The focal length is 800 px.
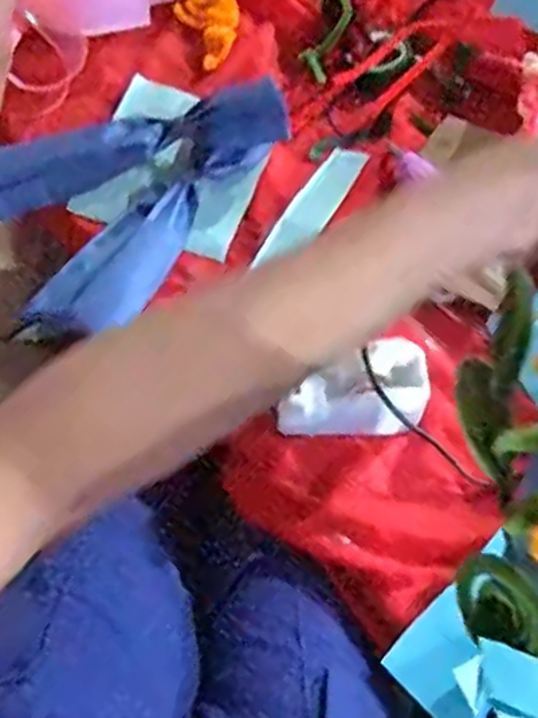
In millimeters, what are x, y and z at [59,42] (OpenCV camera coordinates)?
(-174, -264, 668)

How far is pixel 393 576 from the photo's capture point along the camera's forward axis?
51.2 cm

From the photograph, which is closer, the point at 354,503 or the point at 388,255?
the point at 388,255

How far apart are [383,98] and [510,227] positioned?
0.395 meters

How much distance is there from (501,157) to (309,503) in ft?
1.000

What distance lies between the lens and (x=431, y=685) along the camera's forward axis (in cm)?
49.0

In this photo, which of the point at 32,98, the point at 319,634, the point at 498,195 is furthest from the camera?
the point at 32,98

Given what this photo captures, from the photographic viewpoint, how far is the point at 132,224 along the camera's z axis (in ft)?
1.967

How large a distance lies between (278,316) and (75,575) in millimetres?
303

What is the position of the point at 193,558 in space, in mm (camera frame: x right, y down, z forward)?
(-49, 134, 550)

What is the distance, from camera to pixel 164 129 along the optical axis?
24.71 inches

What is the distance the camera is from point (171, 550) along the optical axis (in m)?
0.554

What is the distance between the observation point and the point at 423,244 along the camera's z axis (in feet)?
1.001

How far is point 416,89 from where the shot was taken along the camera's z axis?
664 mm

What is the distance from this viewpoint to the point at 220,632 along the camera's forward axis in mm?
521

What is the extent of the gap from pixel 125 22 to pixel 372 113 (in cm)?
22.5

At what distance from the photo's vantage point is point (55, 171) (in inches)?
24.89

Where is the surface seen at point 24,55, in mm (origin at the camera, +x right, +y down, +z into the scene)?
(-203, -253, 671)

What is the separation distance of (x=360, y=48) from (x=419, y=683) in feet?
1.640

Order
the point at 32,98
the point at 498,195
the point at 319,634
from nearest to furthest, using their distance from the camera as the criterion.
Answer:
the point at 498,195 < the point at 319,634 < the point at 32,98

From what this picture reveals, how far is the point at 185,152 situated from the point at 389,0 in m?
0.241

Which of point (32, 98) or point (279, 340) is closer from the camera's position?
point (279, 340)

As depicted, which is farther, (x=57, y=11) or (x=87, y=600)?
(x=57, y=11)
